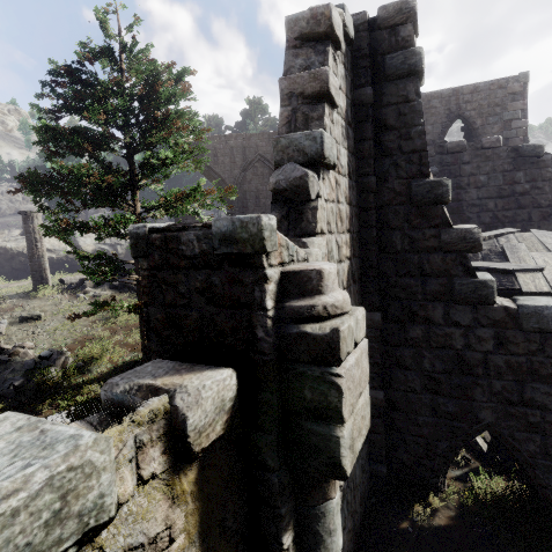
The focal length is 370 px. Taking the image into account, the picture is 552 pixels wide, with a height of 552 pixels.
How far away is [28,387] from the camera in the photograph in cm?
1204

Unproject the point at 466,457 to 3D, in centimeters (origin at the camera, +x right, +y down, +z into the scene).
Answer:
(439, 419, 874)

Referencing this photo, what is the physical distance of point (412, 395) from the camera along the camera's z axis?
7.70 metres

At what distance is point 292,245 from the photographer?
10.9 feet

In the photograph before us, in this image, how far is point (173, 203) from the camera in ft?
36.9

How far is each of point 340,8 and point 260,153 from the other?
18.9 meters

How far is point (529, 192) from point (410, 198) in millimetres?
9822

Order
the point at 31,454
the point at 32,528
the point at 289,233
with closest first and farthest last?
the point at 32,528, the point at 31,454, the point at 289,233

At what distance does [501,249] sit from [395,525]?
24.1 feet

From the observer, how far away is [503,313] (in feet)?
22.4

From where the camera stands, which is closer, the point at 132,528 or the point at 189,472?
the point at 132,528

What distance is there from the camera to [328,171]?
214 inches

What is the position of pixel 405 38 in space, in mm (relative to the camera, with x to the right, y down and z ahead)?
(2395, -4418, 6988)

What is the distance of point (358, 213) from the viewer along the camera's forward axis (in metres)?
7.29

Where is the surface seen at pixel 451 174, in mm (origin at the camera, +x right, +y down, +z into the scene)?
(7007, -4093, 15120)

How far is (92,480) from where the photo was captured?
1.65 meters

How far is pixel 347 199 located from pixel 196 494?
17.1 ft

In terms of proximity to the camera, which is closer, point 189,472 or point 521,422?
point 189,472

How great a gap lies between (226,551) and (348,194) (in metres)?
5.44

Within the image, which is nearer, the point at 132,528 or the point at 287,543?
the point at 132,528

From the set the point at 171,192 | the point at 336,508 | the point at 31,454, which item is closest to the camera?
the point at 31,454

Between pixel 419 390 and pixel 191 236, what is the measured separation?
639 centimetres

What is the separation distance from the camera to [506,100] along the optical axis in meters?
18.8
